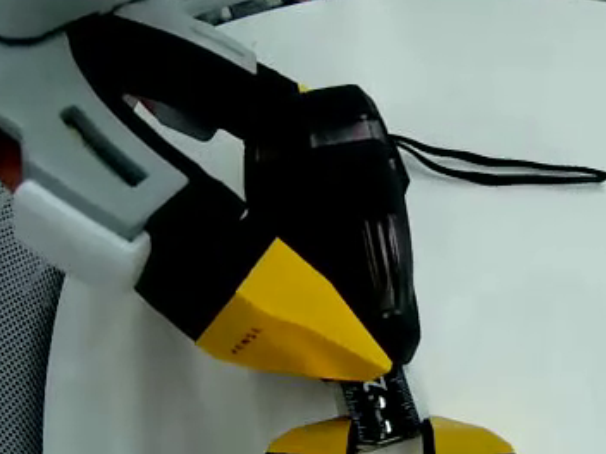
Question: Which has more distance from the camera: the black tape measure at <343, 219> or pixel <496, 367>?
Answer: pixel <496, 367>

